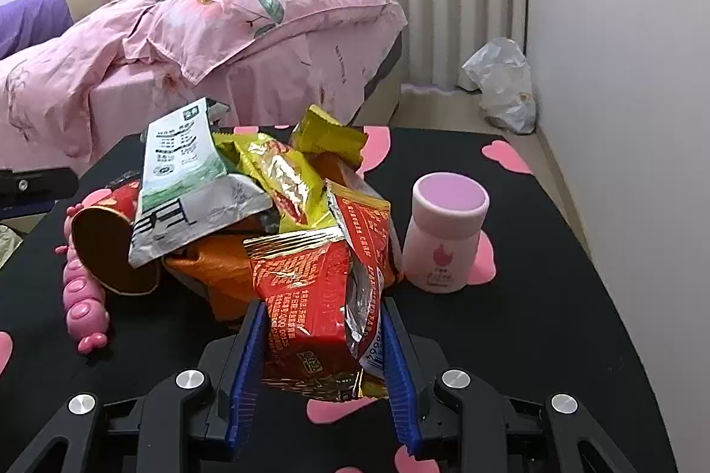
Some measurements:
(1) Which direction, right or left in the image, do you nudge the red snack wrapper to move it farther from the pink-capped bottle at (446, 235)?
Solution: left
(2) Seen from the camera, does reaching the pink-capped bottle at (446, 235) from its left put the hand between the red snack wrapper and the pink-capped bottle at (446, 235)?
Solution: yes
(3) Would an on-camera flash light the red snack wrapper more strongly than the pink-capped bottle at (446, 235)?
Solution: yes
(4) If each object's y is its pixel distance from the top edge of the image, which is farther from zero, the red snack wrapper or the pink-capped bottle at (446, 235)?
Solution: the red snack wrapper
